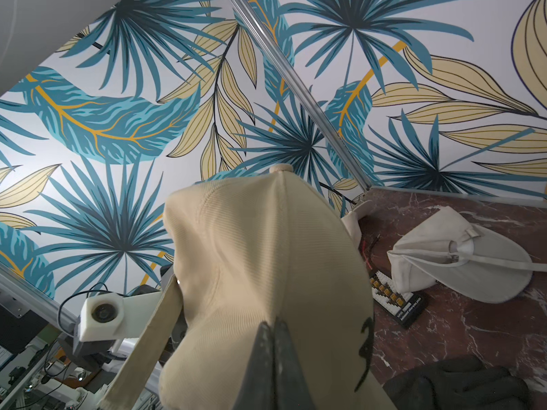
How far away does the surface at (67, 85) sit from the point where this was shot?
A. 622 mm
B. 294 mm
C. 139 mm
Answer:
A
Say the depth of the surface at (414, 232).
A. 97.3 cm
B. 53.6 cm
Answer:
B
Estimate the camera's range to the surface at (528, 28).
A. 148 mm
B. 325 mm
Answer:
B
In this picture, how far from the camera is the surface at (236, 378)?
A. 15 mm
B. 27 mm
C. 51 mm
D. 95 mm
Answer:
D
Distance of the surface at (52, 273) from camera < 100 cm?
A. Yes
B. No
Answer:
A
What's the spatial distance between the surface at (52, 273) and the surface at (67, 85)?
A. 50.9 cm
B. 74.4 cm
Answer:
A
